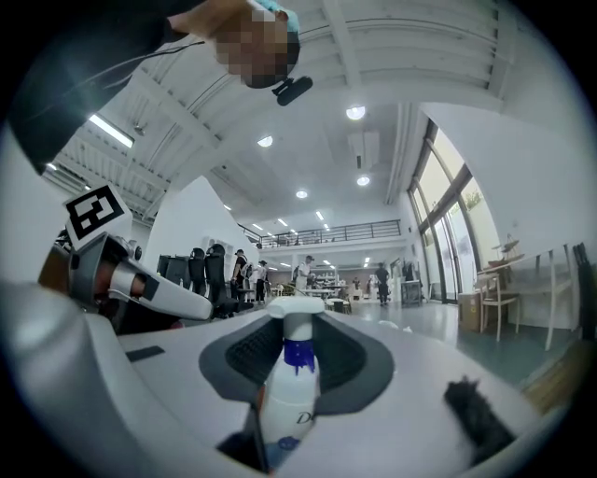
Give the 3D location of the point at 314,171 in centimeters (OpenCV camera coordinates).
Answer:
(52.3, -303.5, 575.0)

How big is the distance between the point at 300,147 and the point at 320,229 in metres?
4.127

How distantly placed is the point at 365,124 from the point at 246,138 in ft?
13.668

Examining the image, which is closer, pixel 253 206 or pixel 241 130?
pixel 241 130

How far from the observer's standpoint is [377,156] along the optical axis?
171.58 inches

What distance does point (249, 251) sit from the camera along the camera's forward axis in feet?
17.724

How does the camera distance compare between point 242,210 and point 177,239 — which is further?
point 242,210

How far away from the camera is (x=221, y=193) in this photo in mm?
7152

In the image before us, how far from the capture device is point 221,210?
4.175 meters

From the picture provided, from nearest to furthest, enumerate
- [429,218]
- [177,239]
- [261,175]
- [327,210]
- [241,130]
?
[241,130]
[177,239]
[429,218]
[261,175]
[327,210]

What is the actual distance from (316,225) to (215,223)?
16.659 ft

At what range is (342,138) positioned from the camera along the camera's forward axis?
164.12 inches

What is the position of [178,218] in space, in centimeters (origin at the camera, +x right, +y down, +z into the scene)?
(-278.5, -48.6, 251.7)

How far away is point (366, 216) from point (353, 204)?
0.931 metres

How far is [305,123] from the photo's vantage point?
3.783m

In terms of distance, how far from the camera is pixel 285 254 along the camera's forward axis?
718.8 centimetres

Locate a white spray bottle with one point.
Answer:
(284, 397)

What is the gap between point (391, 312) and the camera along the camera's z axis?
2.982 metres
